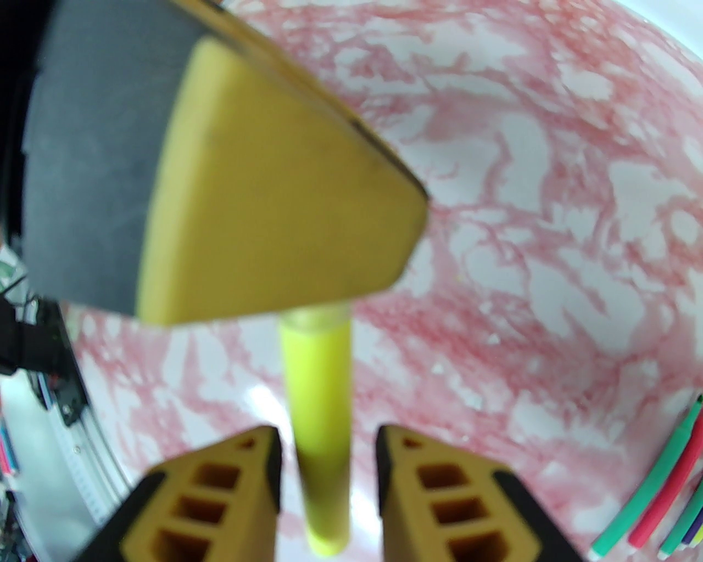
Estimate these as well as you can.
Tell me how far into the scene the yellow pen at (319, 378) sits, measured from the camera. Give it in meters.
0.075 meters.

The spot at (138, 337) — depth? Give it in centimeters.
30.2 centimeters.

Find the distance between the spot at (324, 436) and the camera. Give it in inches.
3.1 inches.

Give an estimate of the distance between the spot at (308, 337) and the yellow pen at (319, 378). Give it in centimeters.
1.0 centimeters.

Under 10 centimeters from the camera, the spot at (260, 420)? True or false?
False.

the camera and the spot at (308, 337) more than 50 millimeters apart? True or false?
True.

